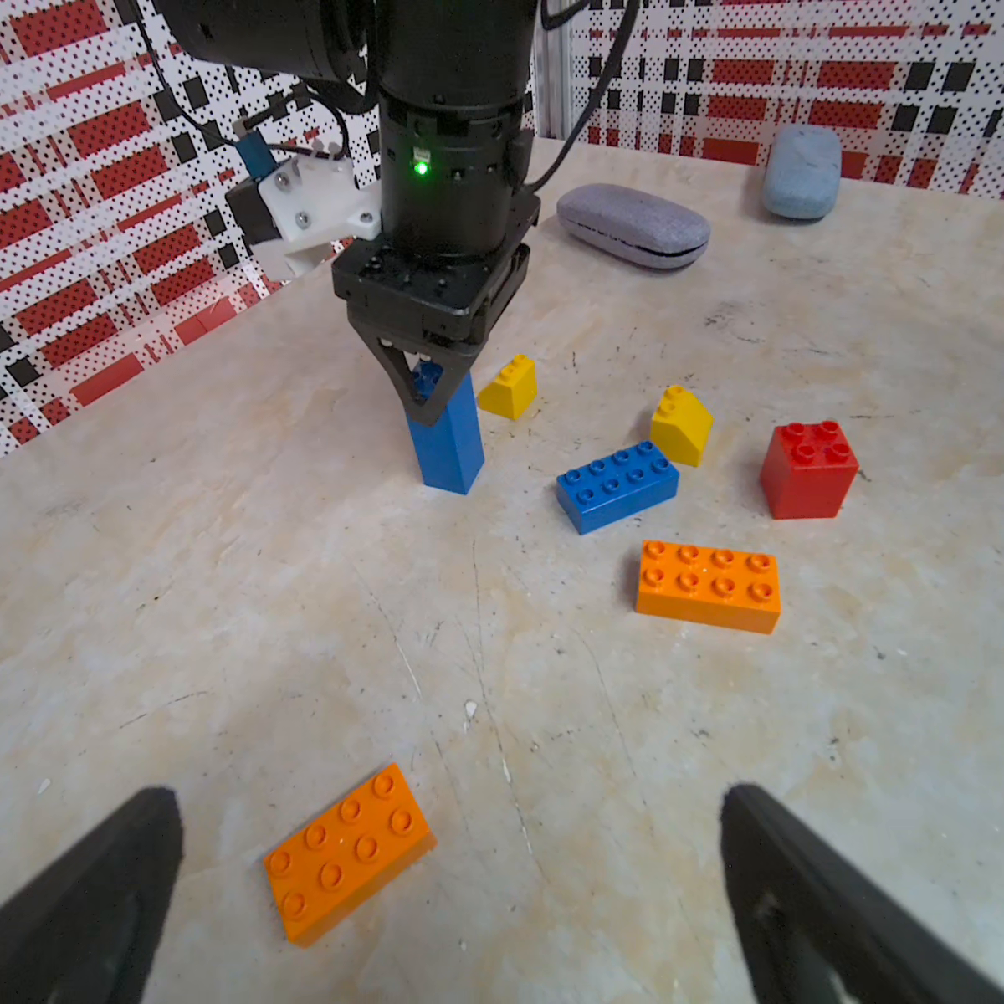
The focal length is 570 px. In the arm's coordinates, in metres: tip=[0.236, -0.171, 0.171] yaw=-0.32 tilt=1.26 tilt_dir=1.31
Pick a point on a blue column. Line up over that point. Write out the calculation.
Blue column: at (453, 451)
Going straight down, the gripper lands at: (518, 967)
Gap right in the picture ≈ -0.015 m
Gap up in the picture ≈ 0.229 m
Picture right, in the arm's axes = (cos(yaw), sin(yaw)) = (cos(-0.32), sin(-0.32)) = (0.949, -0.315)
Picture up, in the arm's axes = (-sin(yaw), cos(yaw)) = (0.315, 0.949)
Move = gap right × picture right + gap up × picture up = -0.015 × (0.949, -0.315) + 0.229 × (0.315, 0.949) = (0.058, 0.222) m
Goal = tip + move = (0.236, -0.171) + (0.058, 0.222) = (0.294, 0.051) m
Length of the move = √(0.058² + 0.222²) = 0.229 m
Lined up before moving (within 0.02 m)? 0.229 ≥ 0.02, so no
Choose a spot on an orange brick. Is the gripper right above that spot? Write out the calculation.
Orange brick: at (348, 851)
Going straight down, the gripper lands at: (518, 967)
Gap right in the picture ≈ -0.064 m
Gap up in the picture ≈ 0.034 m
Picture right, in the arm's axes = (cos(yaw), sin(yaw)) = (cos(-0.32), sin(-0.32)) = (0.949, -0.315)
Picture up, in the arm's axes = (-sin(yaw), cos(yaw)) = (0.315, 0.949)
Move = gap right × picture right + gap up × picture up = -0.064 × (0.949, -0.315) + 0.034 × (0.315, 0.949) = (-0.050, 0.052) m
Goal = tip + move = (0.236, -0.171) + (-0.050, 0.052) = (0.186, -0.119) m
Length of the move = √((-0.050)² + 0.052²) = 0.072 m
Lined up (within 0.02 m)? 0.072 ≥ 0.02, so no
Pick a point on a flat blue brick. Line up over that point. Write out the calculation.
Flat blue brick: at (617, 484)
Going straight down, the gripper lands at: (518, 967)
Gap right in the picture ≈ 0.077 m
Gap up in the picture ≈ 0.200 m
Picture right, in the arm's axes = (cos(yaw), sin(yaw)) = (cos(-0.32), sin(-0.32)) = (0.949, -0.315)
Picture up, in the arm's axes = (-sin(yaw), cos(yaw)) = (0.315, 0.949)
Move = gap right × picture right + gap up × picture up = 0.077 × (0.949, -0.315) + 0.200 × (0.315, 0.949) = (0.136, 0.166) m
Goal = tip + move = (0.236, -0.171) + (0.136, 0.166) = (0.372, -0.005) m
Length of the move = √(0.136² + 0.166²) = 0.215 m
Lined up before moving (within 0.02 m)? 0.215 ≥ 0.02, so no
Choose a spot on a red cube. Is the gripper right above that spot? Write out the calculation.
Red cube: at (807, 470)
Going straight down, the gripper lands at: (518, 967)
Gap right in the picture ≈ 0.168 m
Gap up in the picture ≈ 0.183 m
Picture right, in the arm's axes = (cos(yaw), sin(yaw)) = (cos(-0.32), sin(-0.32)) = (0.949, -0.315)
Picture up, in the arm's axes = (-sin(yaw), cos(yaw)) = (0.315, 0.949)
Move = gap right × picture right + gap up × picture up = 0.168 × (0.949, -0.315) + 0.183 × (0.315, 0.949) = (0.217, 0.121) m
Goal = tip + move = (0.236, -0.171) + (0.217, 0.121) = (0.453, -0.050) m
Length of the move = √(0.217² + 0.121²) = 0.248 m
Lined up (within 0.02 m)? 0.248 ≥ 0.02, so no
